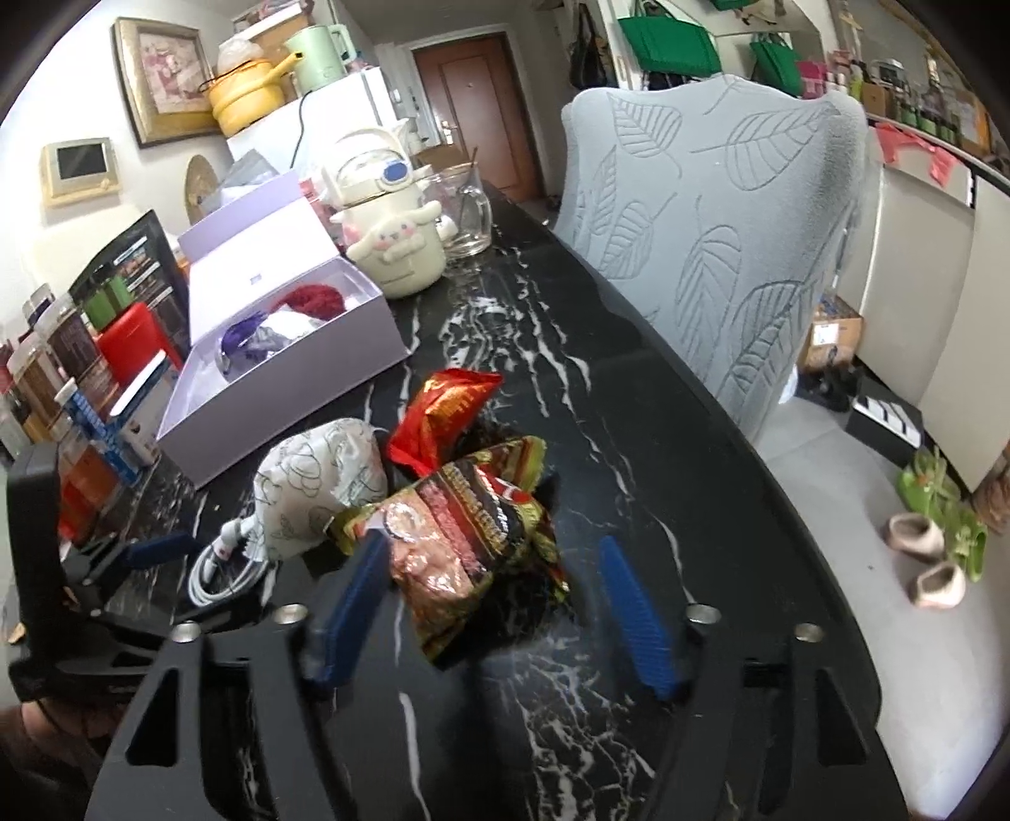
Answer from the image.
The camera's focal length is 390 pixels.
Compared to 0.02 metres, is the red packet at <450, 397> wider? True or false? Answer: true
Quick one: depth of the red packet at <450, 397>? I need it in m. No need to be exact. Number only. Answer: 0.20
So how long's the red packet at <450, 397>? I need it in m. No need to be exact. Number only. Answer: 0.06
